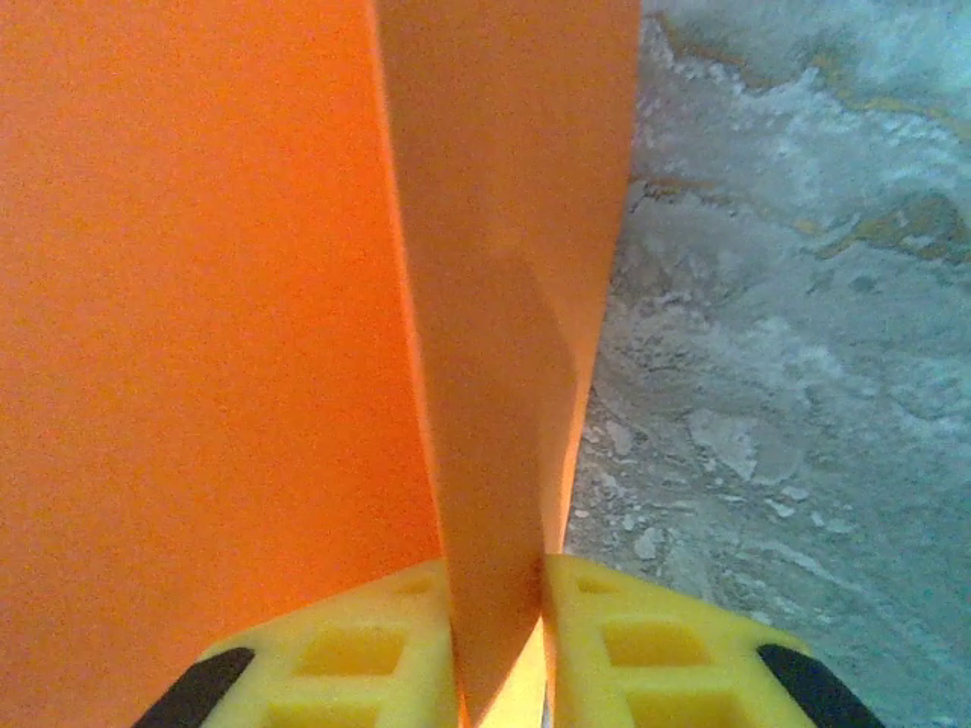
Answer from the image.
Relative to the jaws, the side-to-side position of the paper plane located at (199, 304) is 61 mm left.
In the pointing direction, the distance still to close between the jaws and the paper plane located at (199, 304) is 44 mm.
